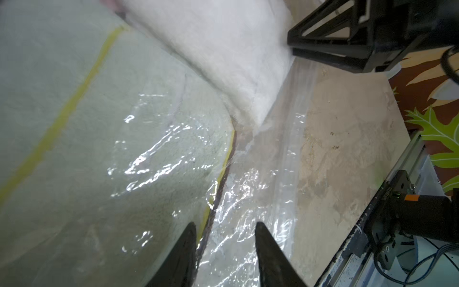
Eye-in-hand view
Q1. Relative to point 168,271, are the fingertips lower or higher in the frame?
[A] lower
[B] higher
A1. B

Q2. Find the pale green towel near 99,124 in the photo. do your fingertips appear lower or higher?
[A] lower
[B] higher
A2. A

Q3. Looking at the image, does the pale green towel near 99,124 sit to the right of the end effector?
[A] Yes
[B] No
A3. B

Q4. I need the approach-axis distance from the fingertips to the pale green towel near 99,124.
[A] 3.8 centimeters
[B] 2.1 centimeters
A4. B

